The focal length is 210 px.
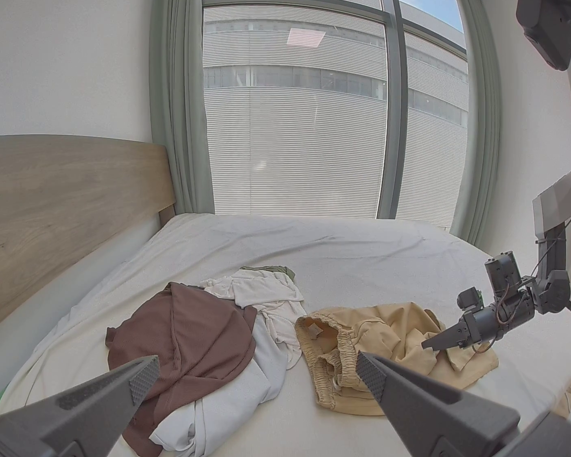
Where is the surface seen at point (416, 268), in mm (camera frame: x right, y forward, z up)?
(536, 785, -148)

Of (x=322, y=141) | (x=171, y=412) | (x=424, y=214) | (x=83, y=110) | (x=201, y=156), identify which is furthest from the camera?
(x=424, y=214)

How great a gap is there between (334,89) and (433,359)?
5.400ft

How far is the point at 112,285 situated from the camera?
19.28 inches

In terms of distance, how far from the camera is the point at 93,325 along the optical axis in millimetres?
338

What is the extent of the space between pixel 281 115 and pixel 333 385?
1528 mm

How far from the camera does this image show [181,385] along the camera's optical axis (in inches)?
9.24

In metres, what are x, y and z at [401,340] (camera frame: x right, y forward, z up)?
(0.237, 0.360, -0.213)

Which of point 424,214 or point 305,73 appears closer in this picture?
point 305,73

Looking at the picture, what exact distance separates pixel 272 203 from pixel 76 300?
4.330 feet

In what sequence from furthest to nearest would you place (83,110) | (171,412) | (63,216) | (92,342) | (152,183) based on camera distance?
(152,183) → (83,110) → (63,216) → (92,342) → (171,412)

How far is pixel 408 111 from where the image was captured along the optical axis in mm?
1408

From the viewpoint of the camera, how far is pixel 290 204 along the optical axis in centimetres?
158.3

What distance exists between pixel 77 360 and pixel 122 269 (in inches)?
15.54

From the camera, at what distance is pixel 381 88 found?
142.8cm

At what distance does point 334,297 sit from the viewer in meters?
0.582

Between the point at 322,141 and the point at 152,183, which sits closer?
the point at 152,183

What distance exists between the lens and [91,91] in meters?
0.531

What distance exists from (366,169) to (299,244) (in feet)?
3.357

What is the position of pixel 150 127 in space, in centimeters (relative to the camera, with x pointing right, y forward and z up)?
(-82.4, 110.6, 66.3)

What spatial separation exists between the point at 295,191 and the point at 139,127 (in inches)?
43.54

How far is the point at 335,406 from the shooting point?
267 mm

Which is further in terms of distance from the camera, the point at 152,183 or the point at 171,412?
the point at 152,183
